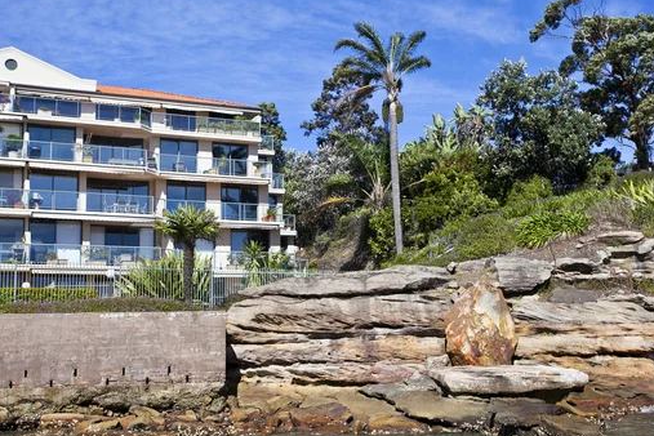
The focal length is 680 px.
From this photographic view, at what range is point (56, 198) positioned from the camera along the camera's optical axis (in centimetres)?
3270

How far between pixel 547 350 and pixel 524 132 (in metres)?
14.0

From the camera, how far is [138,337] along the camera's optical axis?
19780 mm

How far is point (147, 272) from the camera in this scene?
79.6 ft

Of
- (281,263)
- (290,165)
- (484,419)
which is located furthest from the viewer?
(290,165)

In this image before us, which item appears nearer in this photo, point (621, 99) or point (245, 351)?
point (245, 351)

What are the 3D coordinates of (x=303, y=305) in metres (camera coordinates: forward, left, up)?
(22.25, 0.76, -2.84)

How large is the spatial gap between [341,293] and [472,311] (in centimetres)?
434

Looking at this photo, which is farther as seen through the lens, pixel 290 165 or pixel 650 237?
pixel 290 165

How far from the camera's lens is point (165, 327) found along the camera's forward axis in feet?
65.6

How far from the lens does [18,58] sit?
117ft

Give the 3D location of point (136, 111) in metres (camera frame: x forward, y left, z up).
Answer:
(35.33, 9.88, 5.51)

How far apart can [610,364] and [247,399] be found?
11.1 metres

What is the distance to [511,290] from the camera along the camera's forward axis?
2274 centimetres

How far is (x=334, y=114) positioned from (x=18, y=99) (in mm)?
22915

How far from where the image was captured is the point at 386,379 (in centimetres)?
2128

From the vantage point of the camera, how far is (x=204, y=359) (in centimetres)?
2009

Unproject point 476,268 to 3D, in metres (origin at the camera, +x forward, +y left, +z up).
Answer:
(23.82, -5.22, -1.78)

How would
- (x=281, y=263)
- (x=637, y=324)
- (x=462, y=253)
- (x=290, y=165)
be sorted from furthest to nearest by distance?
(x=290, y=165) → (x=281, y=263) → (x=462, y=253) → (x=637, y=324)

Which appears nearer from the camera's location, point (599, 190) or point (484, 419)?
point (484, 419)

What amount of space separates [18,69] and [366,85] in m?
18.2

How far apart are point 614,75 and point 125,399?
27.9 m

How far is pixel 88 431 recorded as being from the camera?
17208 mm
